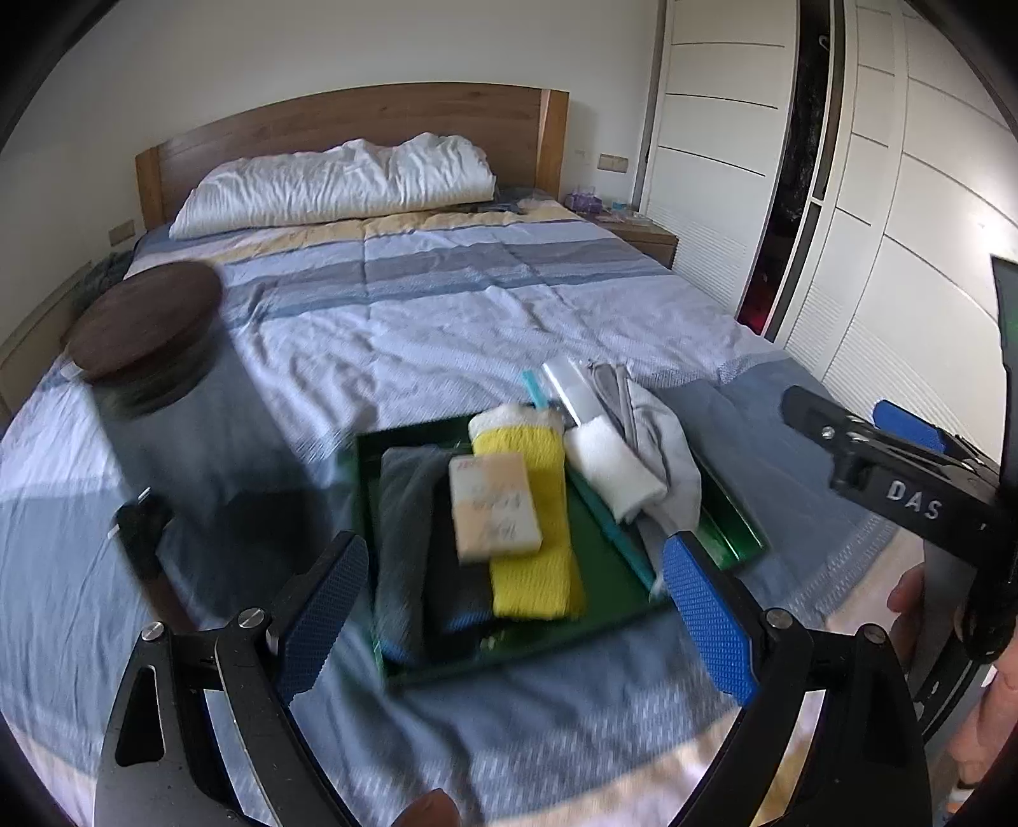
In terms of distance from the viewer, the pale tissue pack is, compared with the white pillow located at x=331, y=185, closer.
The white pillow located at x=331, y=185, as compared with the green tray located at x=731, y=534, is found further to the left in the image.
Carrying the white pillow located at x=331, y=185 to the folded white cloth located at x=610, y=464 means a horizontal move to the right in the frame.
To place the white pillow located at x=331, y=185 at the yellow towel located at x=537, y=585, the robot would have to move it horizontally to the right in the image.
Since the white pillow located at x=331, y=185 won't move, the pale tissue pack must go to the left in the image to meet it.
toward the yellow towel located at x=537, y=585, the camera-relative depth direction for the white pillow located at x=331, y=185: closer
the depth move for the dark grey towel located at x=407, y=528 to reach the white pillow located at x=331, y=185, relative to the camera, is farther
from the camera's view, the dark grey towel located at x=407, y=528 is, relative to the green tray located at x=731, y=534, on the left.
